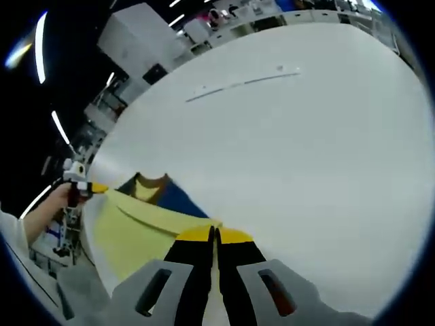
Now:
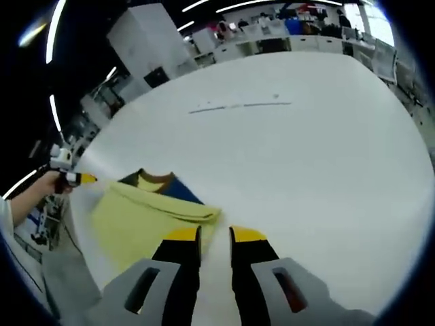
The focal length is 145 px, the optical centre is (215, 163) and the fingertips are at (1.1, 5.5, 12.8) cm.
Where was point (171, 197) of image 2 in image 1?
[164, 205]
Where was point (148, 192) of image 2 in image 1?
[141, 201]
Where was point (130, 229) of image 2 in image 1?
[128, 242]
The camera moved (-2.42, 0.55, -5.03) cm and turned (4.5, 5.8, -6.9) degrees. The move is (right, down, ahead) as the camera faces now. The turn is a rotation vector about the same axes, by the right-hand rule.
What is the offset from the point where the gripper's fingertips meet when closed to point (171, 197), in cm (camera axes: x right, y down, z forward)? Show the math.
In image 1: (164, 205)
Lens distortion: small
Without the rotation = (164, 205) rotated by (-4.5, -5.8, 6.9) degrees = (139, 212)
Shift in x = 139 - 171 = -32 px
Pixels from centre = 139 - 215 = -76 px
Depth = (focal length * move right - pixels from centre * move ahead) / shift = (145 * (-2.42) - (-76) * (-5.03)) / (-32) = (-350.9 - 382.28) / (-32) = -733.18 / (-32) = 22.9 cm
Right of the camera: about -7.2 cm
Down from the camera: about 5.8 cm
From the fingertips = (right, down, depth) - fingertips = (-7.2, 5.8, 22.9) - (1.1, 5.5, 12.8) = (-8.3, 0.3, 10.1) cm
Would the fingertips close on that exact spot? no
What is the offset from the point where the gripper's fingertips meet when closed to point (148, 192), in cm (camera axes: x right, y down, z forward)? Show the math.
In image 1: (141, 201)
Lens distortion: large, but it has little effect on this depth
Without the rotation = (141, 201) rotated by (-4.5, -5.8, 6.9) degrees = (114, 205)
Shift in x = 114 - 148 = -34 px
Pixels from centre = 114 - 215 = -101 px
Depth = (focal length * move right - pixels from centre * move ahead) / shift = (145 * (-2.42) - (-101) * (-5.03)) / (-34) = (-350.9 - 508.03) / (-34) = -858.93 / (-34) = 25.3 cm
Right of the camera: about -12.8 cm
Down from the camera: about 5.6 cm
From the fingertips = (right, down, depth) - fingertips = (-12.8, 5.6, 25.3) - (1.1, 5.5, 12.8) = (-13.9, 0.1, 12.5) cm
Would the fingertips close on that exact spot? no
